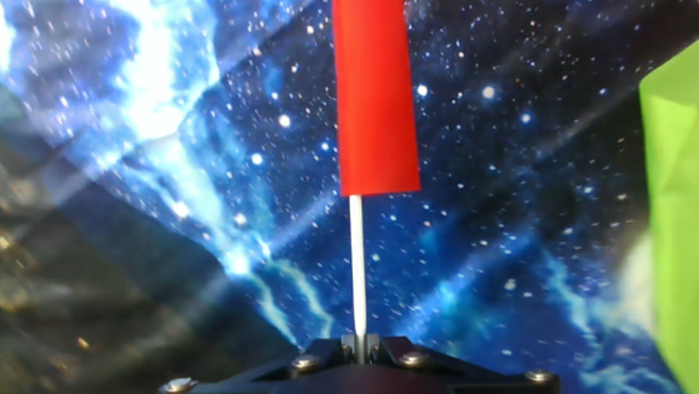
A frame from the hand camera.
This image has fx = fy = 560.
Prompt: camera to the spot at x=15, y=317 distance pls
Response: 49.6cm.

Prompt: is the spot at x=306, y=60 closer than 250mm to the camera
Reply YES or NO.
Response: NO.

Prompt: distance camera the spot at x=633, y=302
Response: 49.3cm.

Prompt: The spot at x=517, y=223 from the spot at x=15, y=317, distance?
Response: 43.6cm.

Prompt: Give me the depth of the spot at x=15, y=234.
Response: 48.0cm.

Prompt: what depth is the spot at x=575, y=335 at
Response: 50.0cm.

